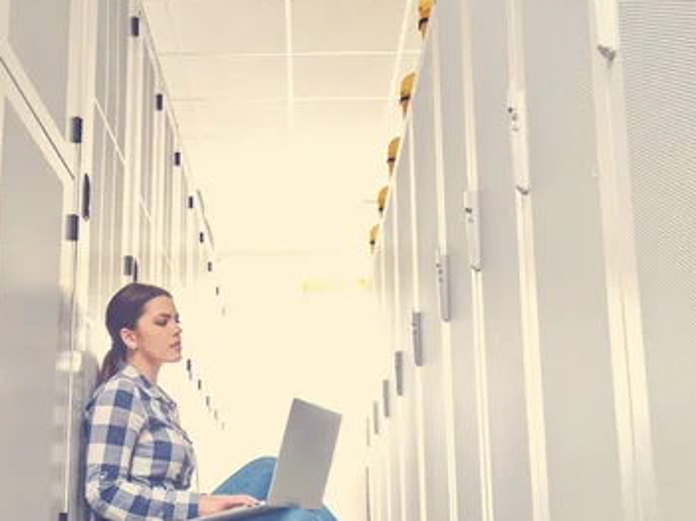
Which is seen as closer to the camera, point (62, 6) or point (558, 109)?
point (558, 109)

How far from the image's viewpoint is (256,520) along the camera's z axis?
273 cm

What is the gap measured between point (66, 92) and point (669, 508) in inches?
79.6

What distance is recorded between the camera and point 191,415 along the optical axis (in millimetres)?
5978

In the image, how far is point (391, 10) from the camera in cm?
526

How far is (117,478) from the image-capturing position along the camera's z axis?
2.74 meters

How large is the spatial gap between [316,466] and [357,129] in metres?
4.05

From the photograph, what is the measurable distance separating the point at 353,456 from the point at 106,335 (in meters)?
6.15

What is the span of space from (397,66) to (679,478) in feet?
15.2

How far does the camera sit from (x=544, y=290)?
2.13 metres

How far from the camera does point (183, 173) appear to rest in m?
5.96

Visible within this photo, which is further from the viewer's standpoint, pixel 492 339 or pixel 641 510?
pixel 492 339

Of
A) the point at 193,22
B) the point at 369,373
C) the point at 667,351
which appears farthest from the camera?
the point at 369,373

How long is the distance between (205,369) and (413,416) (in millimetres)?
2856

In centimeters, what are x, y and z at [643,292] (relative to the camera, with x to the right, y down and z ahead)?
(42, 5, 155)

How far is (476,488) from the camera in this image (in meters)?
2.85

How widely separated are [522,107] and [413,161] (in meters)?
2.05

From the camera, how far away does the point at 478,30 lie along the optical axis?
279cm

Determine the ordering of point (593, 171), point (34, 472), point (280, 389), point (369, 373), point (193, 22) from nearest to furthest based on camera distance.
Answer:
1. point (593, 171)
2. point (34, 472)
3. point (193, 22)
4. point (369, 373)
5. point (280, 389)

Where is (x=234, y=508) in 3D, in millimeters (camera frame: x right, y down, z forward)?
(-286, 629, 2650)

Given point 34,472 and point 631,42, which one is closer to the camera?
point 631,42

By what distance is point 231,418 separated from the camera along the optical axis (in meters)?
9.35

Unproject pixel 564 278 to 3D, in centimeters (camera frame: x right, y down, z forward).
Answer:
(40, 3, 198)
